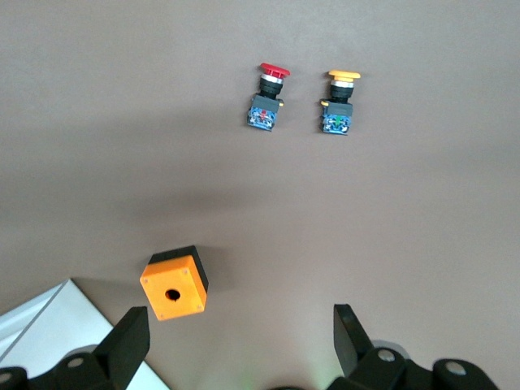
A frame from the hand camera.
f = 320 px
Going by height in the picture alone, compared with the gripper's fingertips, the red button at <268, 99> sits higher.
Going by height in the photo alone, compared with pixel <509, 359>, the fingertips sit higher.
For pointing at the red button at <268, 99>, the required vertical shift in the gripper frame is up.
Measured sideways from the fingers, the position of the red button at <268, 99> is 0.02 m right.
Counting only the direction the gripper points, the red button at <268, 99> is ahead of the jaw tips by 0.25 m.
